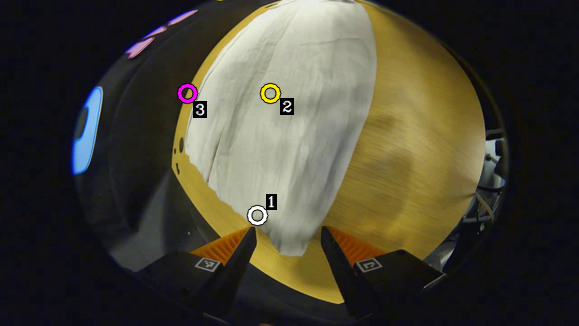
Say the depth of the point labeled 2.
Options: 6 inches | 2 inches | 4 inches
6 inches
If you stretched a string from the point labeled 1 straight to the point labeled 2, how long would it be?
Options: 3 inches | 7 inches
7 inches
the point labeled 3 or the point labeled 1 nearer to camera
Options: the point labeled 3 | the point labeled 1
the point labeled 1
